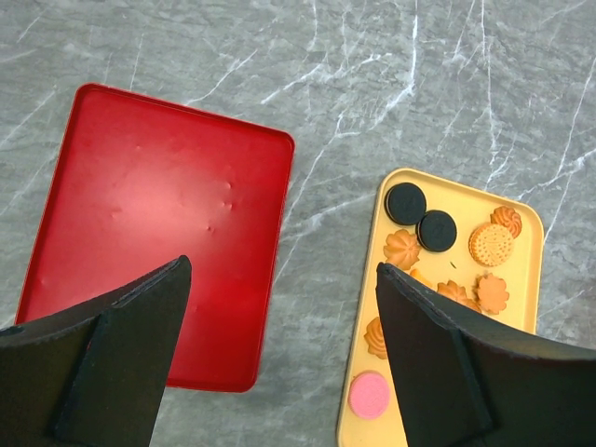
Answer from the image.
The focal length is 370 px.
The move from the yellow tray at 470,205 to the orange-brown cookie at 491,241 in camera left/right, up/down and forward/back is 1.5 cm right, 4.1 cm down and 1.6 cm back.
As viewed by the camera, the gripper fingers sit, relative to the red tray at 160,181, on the right.
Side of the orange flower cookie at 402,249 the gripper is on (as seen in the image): left
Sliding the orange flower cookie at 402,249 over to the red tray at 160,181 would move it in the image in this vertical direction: up.
